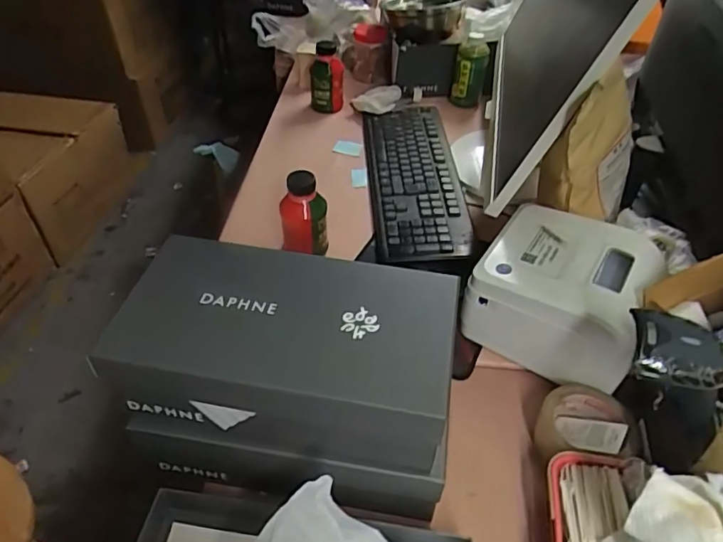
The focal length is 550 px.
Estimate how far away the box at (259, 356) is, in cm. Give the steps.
Edges: (96, 343), (450, 394)
Real size: about 33.9 cm
Size in the image = sqrt((450 - 96)^2 + (394 - 343)^2) = 358 px
Distance from the camera = focal length * real size / size in the image = 550 * 33.9 / 358 = 52.1 cm
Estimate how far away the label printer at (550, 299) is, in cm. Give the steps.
Edges: (467, 281), (636, 344)
Real size: about 22.5 cm
Size in the image = sqrt((636 - 467)^2 + (344 - 281)^2) = 180 px
Distance from the camera = focal length * real size / size in the image = 550 * 22.5 / 180 = 68.8 cm
